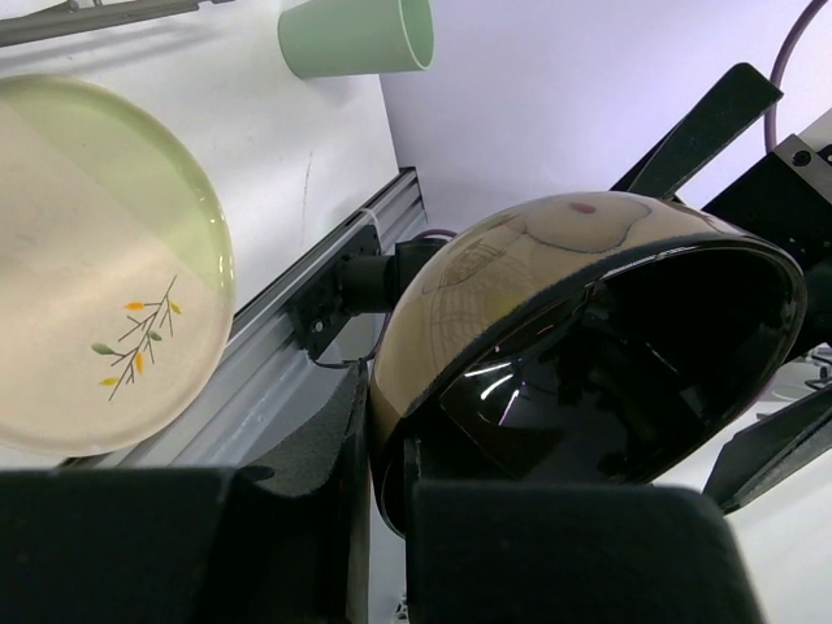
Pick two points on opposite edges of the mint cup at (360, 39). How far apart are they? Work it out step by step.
Actual size ≈ 14.4 cm
Opposite edges: (278, 39), (433, 39)
Size in the image = 433 - 278 = 155 px
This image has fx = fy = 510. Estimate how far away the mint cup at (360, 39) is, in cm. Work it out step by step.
Distance = focal length × actual size / size in the image = 510 × 14.4 / 155 = 47.4 cm
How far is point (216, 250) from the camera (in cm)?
38.6
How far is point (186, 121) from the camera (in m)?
0.365
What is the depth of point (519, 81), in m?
0.660
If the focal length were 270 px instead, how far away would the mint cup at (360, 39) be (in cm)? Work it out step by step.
Distance = focal length × actual size / size in the image = 270 × 14.4 / 155 = 25.1 cm
